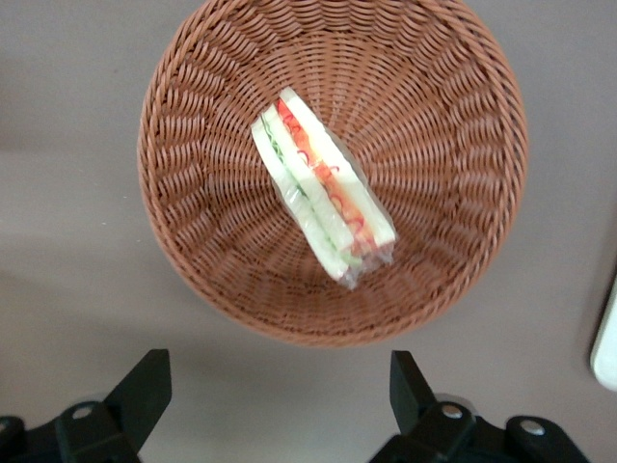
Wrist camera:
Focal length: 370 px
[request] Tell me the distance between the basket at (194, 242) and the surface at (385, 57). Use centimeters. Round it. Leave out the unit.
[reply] 22
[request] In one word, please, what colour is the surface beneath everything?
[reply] Grey
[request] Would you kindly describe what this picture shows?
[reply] A wrapped sandwich lies in a round brown wicker basket on a plain grey surface, with two black gripper fingers at the bottom edge and part of a white object at the right.
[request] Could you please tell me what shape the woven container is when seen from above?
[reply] Round
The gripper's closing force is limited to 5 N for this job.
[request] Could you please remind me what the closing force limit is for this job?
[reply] The closing force limit is 5 N.
